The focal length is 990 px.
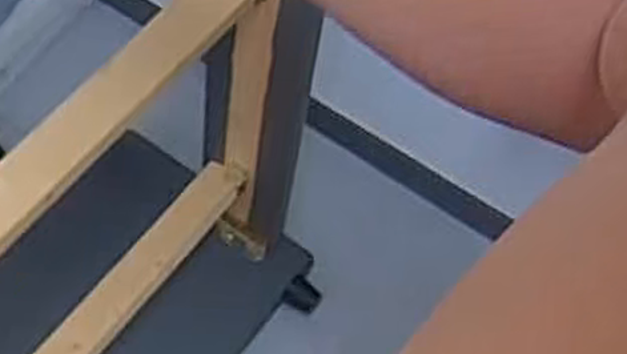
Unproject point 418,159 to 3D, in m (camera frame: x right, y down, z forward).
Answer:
(0.167, -0.028, 1.604)

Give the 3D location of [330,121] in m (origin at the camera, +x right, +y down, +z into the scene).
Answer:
(0.027, -0.090, 1.635)

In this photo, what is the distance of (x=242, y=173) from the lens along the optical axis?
1376mm

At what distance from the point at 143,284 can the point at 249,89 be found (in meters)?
0.301

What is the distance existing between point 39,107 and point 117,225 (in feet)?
1.258

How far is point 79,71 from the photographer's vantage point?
168.1 centimetres

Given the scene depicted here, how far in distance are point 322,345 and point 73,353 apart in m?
0.412

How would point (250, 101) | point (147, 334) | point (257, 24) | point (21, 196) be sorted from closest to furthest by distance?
point (21, 196), point (257, 24), point (250, 101), point (147, 334)

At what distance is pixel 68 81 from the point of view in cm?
167.0

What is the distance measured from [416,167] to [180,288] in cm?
44.3

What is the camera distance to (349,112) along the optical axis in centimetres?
160.5

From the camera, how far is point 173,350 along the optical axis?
1433 millimetres

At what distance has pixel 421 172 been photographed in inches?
63.54

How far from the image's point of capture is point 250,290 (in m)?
1.462

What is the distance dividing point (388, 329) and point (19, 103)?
27.86 inches

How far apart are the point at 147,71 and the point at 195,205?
40.7 centimetres

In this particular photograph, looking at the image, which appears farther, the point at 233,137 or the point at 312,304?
the point at 312,304

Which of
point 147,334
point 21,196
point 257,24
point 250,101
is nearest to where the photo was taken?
point 21,196

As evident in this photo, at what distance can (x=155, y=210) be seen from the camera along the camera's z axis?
140.6 centimetres

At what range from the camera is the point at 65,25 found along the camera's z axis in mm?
1644

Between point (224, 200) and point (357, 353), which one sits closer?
point (224, 200)

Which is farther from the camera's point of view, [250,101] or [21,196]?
[250,101]

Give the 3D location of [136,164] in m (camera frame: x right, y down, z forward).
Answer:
(-0.255, -0.019, 1.416)
